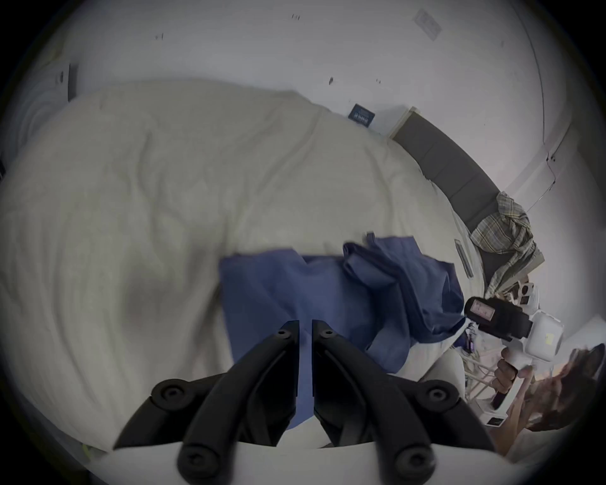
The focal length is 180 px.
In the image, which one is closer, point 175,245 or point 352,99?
point 175,245

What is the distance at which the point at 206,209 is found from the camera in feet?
0.63

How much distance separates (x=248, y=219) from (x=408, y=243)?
31.6 centimetres

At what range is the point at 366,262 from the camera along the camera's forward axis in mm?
200

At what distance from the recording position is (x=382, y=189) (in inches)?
16.89

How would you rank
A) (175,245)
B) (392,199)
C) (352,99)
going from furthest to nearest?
(352,99)
(392,199)
(175,245)

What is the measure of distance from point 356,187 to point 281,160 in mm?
173

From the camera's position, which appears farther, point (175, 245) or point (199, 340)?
point (175, 245)

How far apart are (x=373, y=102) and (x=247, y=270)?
50.55 inches

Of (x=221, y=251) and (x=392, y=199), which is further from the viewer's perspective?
(x=392, y=199)

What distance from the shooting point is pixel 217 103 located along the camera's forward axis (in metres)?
0.36

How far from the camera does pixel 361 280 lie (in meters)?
0.20

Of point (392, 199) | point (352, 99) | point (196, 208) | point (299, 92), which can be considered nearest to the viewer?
point (196, 208)

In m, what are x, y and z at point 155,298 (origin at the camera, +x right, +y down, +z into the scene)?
(-0.131, 0.049, 0.120)

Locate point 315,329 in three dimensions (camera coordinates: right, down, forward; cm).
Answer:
(0.7, 4.8, 9.2)

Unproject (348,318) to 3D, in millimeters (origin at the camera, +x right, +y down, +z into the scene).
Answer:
(50, 84, 184)

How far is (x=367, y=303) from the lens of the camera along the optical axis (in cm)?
20.2

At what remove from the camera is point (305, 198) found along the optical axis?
0.28 m

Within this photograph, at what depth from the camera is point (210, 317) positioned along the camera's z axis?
139 mm

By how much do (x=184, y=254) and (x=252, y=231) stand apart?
0.08 metres

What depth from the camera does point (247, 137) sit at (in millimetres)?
307

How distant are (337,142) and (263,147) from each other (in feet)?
0.93

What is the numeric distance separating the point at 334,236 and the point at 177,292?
0.21m
